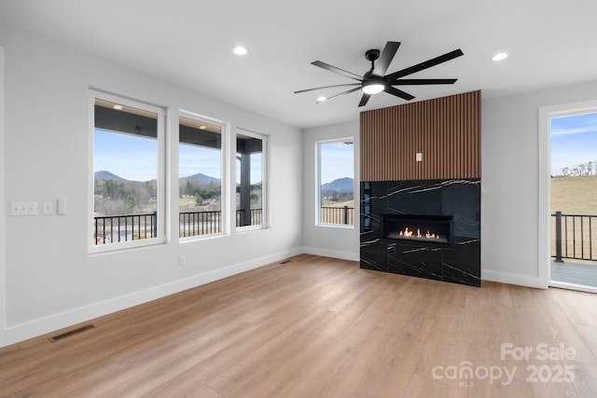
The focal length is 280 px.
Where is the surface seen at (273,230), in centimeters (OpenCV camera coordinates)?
(-49, 62, 558)

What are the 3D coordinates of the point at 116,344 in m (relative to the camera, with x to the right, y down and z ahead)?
(-1.61, 1.29, 2.51)

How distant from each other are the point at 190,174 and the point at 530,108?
199 inches

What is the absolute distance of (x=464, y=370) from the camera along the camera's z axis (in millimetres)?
2127

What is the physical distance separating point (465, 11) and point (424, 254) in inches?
132

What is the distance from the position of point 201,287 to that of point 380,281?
266 centimetres

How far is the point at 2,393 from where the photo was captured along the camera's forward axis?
1888mm

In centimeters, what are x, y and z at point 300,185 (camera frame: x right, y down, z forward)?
(5, -31, 637)

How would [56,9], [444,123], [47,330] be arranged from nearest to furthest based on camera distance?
[56,9], [47,330], [444,123]

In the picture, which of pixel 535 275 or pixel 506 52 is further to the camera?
pixel 535 275

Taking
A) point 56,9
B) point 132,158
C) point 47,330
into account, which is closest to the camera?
point 56,9

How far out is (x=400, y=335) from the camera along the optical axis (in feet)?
8.75

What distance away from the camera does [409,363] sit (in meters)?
2.22

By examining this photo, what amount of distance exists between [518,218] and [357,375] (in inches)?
143

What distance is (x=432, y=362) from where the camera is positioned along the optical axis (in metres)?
2.24

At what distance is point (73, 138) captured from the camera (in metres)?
2.91

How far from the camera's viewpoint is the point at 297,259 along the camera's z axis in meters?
5.75

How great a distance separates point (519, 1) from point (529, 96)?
251cm

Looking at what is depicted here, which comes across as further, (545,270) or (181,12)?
(545,270)

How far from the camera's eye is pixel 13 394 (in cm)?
188

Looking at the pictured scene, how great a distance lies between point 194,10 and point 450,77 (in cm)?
305

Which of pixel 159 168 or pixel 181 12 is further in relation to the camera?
pixel 159 168

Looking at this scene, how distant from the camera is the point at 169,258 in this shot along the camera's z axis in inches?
148
